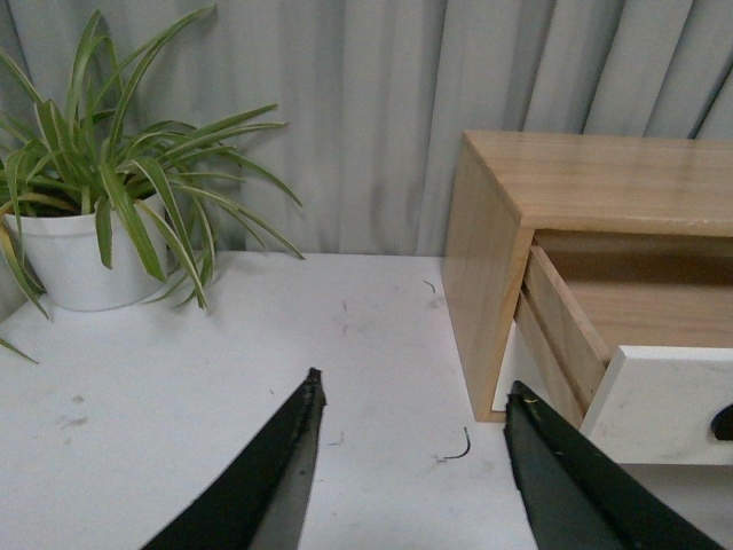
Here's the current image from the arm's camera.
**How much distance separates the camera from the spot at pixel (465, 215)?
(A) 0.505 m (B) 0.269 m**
(A)

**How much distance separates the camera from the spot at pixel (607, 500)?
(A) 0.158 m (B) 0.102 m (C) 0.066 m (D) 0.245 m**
(C)

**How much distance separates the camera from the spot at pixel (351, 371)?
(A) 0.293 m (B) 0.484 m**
(B)

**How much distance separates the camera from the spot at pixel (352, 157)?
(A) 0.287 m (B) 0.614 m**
(B)

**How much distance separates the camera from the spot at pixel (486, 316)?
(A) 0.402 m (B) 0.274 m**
(A)

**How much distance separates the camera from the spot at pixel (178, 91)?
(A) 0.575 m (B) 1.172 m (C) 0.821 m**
(A)

